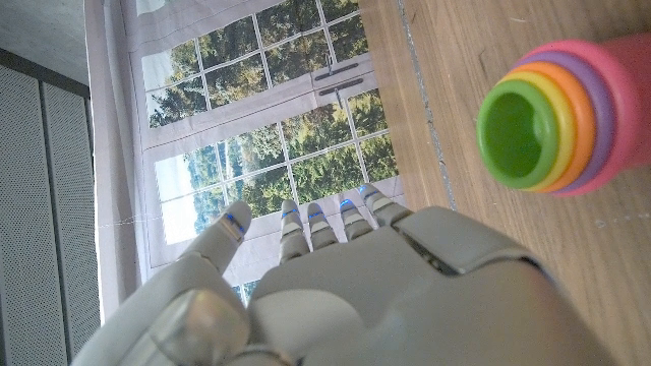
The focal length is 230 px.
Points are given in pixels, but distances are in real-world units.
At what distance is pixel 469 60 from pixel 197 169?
2.192ft

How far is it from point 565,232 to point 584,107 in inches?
4.81

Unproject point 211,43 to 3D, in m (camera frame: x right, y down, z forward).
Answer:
(-0.338, -0.413, 0.704)

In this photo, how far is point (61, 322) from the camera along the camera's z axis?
101.9cm

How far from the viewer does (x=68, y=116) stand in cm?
122.3

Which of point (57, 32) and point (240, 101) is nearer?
point (240, 101)

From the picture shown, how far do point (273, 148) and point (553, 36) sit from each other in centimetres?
57.1

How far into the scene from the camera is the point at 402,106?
0.454 meters

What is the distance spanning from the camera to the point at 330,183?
61.4cm

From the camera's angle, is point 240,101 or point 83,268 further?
point 83,268

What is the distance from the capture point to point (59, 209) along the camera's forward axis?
110.3 cm

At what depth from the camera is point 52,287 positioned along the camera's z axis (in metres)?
1.017

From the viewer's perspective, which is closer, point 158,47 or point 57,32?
point 158,47

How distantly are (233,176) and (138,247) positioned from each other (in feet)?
1.082

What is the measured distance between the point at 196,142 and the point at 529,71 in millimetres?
734

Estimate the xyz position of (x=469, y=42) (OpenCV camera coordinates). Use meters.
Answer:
(0.145, -0.131, 0.222)

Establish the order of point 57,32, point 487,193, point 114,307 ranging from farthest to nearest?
point 57,32, point 114,307, point 487,193

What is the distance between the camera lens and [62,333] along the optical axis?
1015 mm

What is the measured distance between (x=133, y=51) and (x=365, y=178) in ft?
2.726

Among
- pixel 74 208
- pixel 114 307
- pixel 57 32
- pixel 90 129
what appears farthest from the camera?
pixel 90 129

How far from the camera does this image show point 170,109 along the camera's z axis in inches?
27.39

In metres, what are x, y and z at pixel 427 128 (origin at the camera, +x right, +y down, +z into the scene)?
(0.169, -0.087, 0.359)

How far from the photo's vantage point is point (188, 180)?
0.659m
